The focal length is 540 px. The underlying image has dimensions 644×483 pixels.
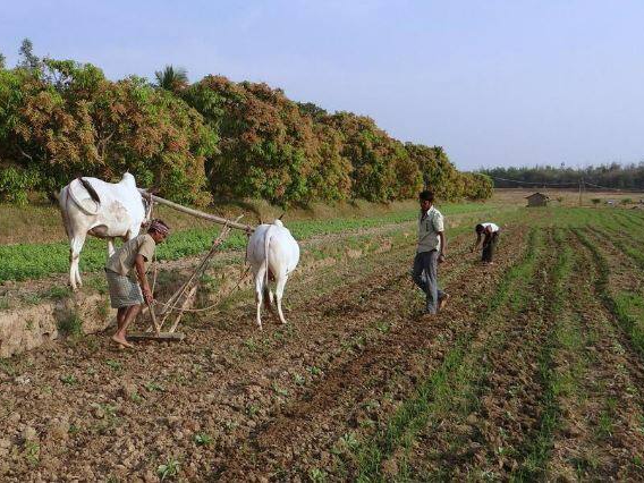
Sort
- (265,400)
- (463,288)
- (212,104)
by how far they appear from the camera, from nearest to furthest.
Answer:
1. (265,400)
2. (463,288)
3. (212,104)

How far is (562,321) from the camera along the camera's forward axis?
27.0ft

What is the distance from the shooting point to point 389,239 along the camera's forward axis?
66.2 feet

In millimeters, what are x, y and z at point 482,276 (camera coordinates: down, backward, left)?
(819, -12700, -3808)

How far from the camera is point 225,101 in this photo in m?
22.9

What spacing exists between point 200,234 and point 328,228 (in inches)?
241

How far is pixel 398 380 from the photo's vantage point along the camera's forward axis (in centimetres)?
579

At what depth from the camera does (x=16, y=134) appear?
14.2 m

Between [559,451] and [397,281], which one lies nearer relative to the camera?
[559,451]

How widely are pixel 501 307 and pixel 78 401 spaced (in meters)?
6.80

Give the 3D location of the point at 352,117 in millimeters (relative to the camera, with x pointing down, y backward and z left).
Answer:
(-8517, -37072, -2076)

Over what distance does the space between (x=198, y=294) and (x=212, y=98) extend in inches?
579

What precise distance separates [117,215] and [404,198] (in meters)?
37.5

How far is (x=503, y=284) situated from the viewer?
11523mm

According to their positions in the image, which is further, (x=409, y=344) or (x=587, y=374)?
(x=409, y=344)

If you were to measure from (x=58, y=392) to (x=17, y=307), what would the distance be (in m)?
1.88

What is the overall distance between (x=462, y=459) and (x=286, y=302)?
19.2ft

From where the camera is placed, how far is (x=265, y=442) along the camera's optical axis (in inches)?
174

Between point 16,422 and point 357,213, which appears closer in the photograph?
point 16,422

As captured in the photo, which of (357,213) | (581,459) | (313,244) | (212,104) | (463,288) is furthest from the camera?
(357,213)

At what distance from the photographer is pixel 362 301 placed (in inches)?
387

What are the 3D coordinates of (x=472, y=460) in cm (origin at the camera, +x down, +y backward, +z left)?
(169, -413, -116)

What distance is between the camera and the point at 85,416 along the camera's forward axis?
472cm
